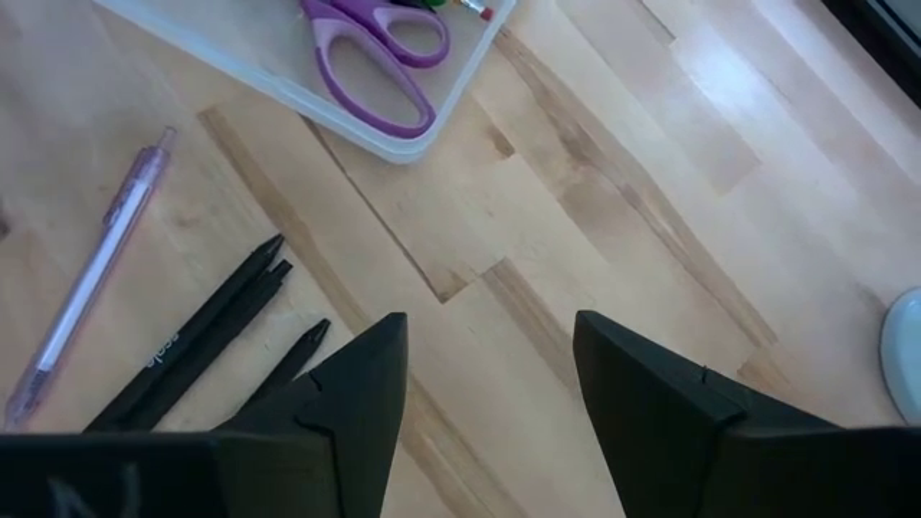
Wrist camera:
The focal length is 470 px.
(1) Quick one: lateral offset from the jaws to the purple pen? [millimeters]
Solution: left: 158
(2) What planar nudge makes the fingers point straight at the purple-handled scissors? [millimeters]
Solution: left: 68, then up: 84
(3) remaining fingertip advance to the purple pen? [millimeters] Number only.
Solution: 129
